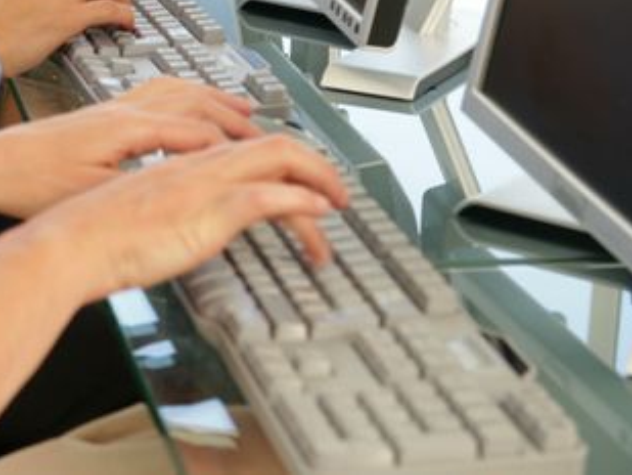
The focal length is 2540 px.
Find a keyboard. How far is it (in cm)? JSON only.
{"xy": [168, 48], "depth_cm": 202.6}
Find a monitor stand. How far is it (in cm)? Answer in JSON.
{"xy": [428, 11], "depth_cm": 218.4}
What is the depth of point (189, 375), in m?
1.651
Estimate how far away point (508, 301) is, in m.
1.758
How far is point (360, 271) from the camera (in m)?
1.648
